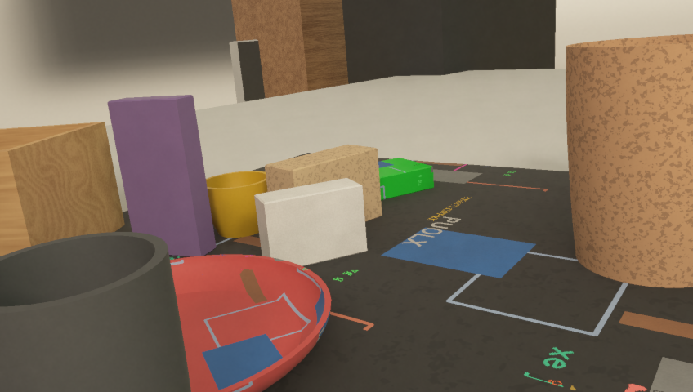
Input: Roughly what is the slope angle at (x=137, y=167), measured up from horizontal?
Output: Around 90°.
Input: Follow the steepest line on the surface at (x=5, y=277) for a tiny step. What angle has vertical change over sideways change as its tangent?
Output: Around 90°.
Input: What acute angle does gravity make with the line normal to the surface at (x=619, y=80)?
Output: Around 89°.
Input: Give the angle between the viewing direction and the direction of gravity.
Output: Around 74°.
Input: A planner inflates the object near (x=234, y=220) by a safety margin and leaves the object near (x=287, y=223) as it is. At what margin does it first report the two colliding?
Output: Around 4 cm.
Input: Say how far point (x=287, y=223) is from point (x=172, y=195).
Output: Around 8 cm.
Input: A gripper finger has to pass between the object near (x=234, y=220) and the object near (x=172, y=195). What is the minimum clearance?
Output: Around 1 cm.
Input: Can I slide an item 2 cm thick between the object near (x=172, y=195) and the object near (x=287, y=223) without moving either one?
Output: Yes.
